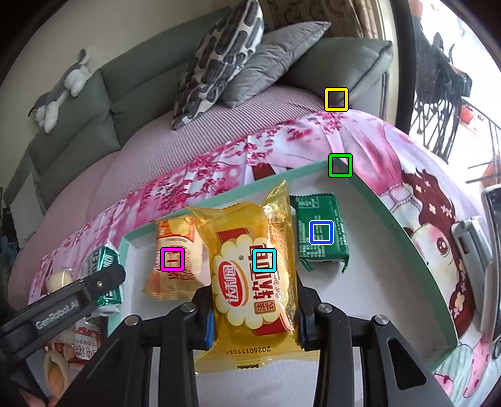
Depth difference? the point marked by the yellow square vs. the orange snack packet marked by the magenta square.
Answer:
Something like 21.0 centimeters.
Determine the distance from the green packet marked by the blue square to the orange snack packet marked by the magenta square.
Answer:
About 12.6 centimeters.
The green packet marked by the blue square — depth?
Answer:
The depth is 14.9 centimeters.
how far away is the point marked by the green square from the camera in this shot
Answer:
Its depth is about 19.7 centimeters.
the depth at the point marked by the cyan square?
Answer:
Around 8.1 centimeters.
